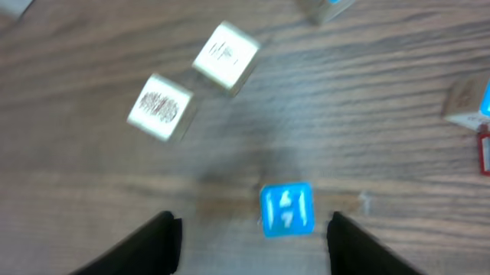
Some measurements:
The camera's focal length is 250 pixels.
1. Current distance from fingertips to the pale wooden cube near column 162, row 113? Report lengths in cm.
9.1 cm.
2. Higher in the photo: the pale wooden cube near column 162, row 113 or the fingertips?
The pale wooden cube near column 162, row 113.
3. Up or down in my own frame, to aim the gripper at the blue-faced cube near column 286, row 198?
Down.
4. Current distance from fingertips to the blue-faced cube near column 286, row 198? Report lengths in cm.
5.7 cm.
